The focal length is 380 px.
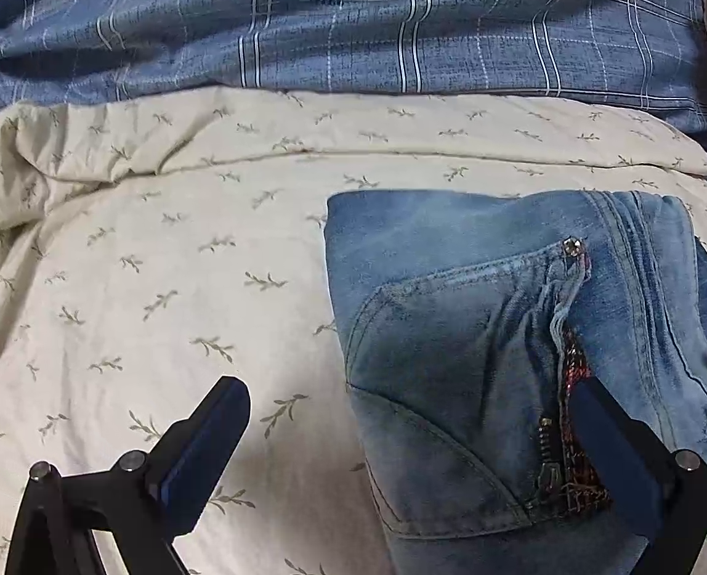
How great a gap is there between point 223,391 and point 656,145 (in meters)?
0.43

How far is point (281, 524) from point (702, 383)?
0.699 feet

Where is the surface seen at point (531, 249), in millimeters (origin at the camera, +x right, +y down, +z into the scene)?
(79, -17, 155)

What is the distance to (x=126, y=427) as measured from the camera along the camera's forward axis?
0.16 metres

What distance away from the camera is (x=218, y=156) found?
0.974 feet

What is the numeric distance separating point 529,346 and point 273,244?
0.528 ft

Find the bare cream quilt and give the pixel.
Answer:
(119, 292)

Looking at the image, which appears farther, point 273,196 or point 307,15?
point 307,15

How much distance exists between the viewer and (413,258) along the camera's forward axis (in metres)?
0.17

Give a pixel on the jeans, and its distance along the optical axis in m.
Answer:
(500, 341), 0.136 m

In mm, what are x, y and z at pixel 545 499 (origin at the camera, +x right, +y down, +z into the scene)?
(63, 74, 102)

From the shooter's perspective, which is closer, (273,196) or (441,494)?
(441,494)

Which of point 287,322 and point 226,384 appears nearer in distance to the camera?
point 226,384

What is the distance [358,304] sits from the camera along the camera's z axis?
0.537ft

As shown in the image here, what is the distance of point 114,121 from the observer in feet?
0.97

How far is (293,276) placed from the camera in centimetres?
21.4

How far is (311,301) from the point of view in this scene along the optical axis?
20.3cm

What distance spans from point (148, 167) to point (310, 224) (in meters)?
0.18

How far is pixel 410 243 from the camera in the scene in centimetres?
17.0
